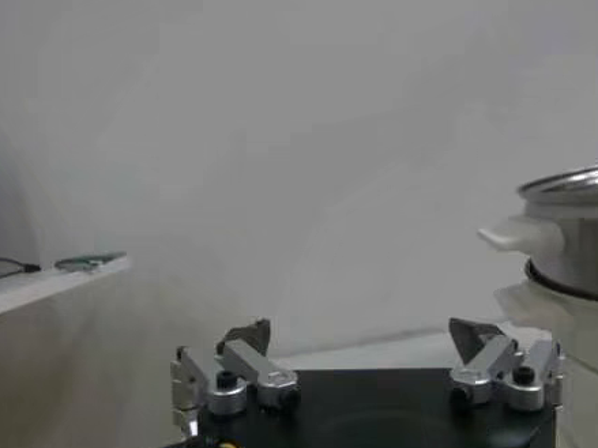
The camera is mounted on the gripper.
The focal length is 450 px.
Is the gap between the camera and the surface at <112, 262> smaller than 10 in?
No
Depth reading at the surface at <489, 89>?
Approx. 24.7 in
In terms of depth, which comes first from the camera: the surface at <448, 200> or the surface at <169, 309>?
The surface at <448, 200>
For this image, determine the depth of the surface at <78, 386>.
Approx. 32.0 in
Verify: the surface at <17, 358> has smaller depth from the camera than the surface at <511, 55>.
No
